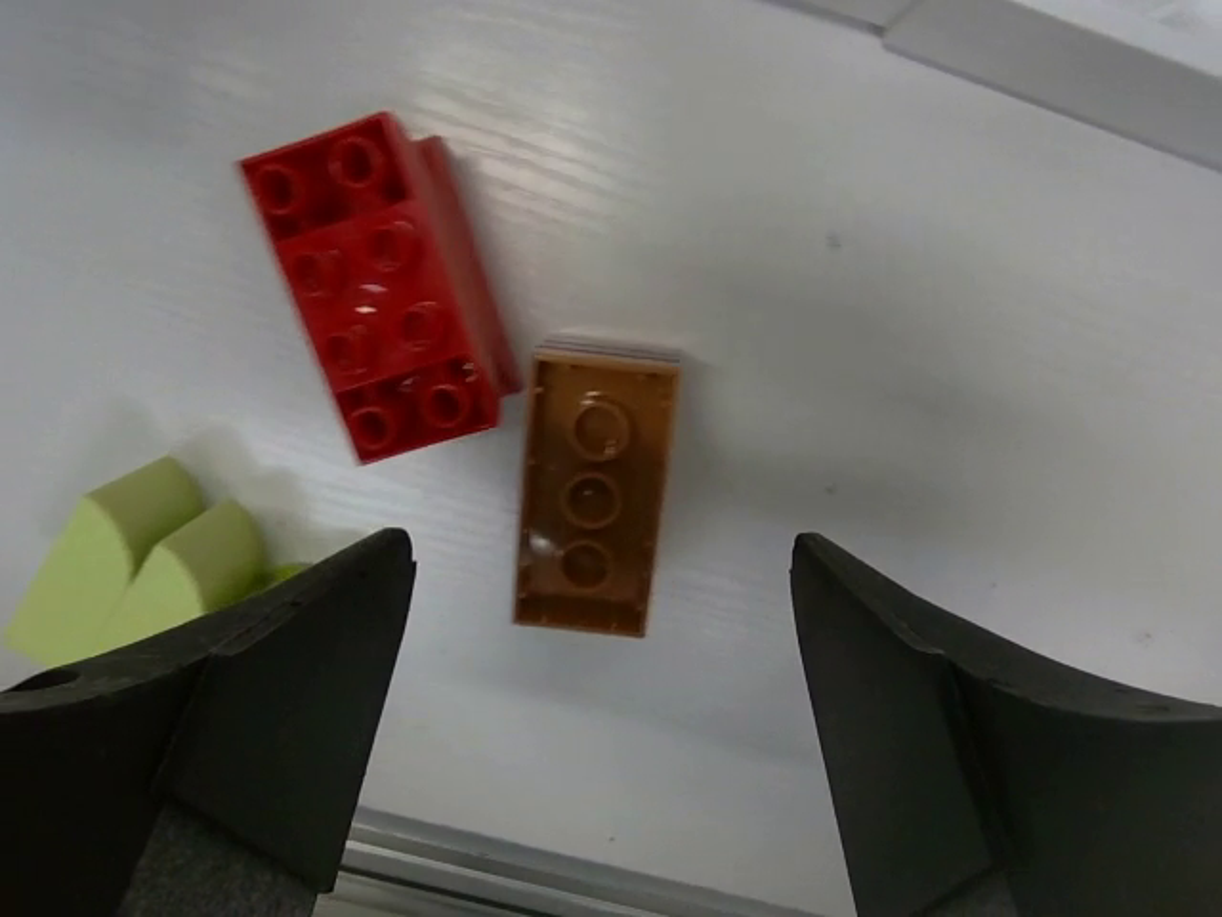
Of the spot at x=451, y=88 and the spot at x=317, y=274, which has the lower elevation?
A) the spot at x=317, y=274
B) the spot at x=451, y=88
B
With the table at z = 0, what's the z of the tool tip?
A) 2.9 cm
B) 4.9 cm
B
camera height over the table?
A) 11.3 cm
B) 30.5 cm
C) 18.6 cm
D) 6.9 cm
C
